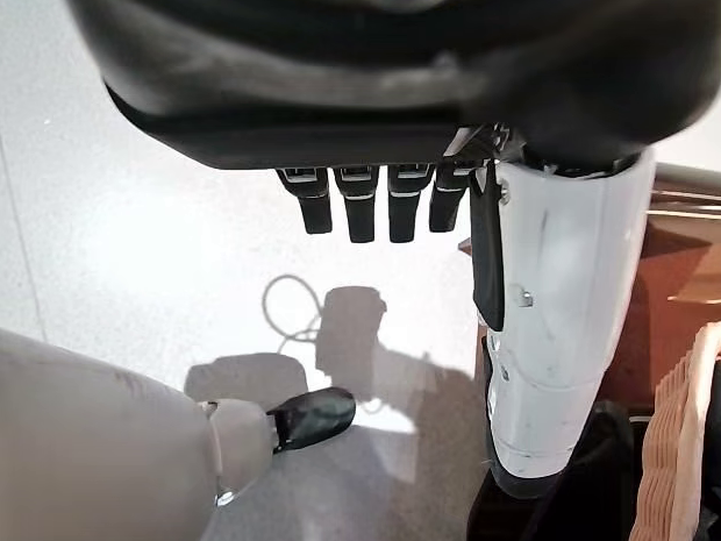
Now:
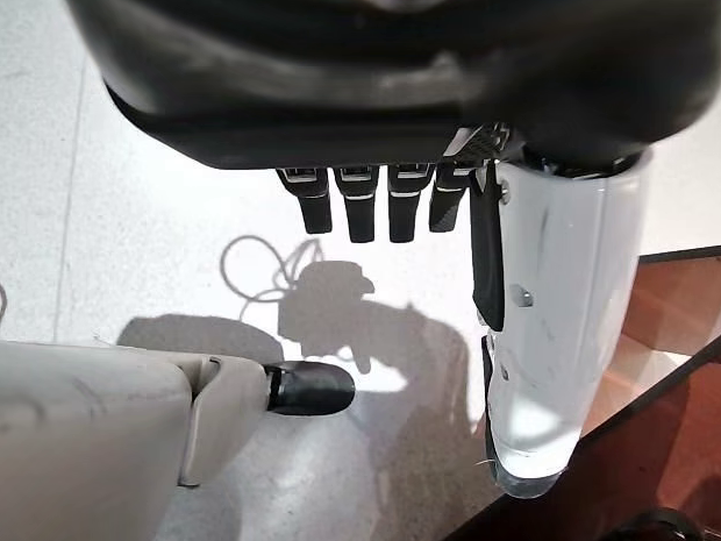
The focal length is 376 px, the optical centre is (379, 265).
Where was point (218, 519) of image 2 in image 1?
out of view
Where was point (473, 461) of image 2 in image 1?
[482, 422]
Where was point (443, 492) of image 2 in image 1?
[465, 459]
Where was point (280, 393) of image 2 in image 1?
[290, 430]
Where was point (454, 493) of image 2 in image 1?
[474, 456]
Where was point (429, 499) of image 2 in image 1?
[455, 470]
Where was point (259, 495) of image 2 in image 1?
[306, 523]
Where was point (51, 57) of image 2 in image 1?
out of view
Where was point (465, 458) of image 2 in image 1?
[474, 423]
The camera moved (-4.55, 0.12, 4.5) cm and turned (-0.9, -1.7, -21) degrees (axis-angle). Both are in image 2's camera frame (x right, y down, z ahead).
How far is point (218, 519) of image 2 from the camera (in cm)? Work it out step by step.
Match in image 1: out of view, so can't triangulate
Depth ≈ 39.0 cm
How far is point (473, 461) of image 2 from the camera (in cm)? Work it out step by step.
Match in image 1: (482, 422)
Lens distortion: small
Corrected for the turn = (482, 422) rotated by (0.9, 1.7, 21) degrees = (431, 445)
Shift in x = 431 − 473 = -42 px
Pixels from centre = 431 − 379 = 52 px
Depth = (focal length × move right − pixels from centre × move ahead) / shift = (376 × (-4.55) − 52 × 4.5) / (-42) = (-1710.8 − 234) / (-42) = -1944.8 / (-42) = 46.3 cm
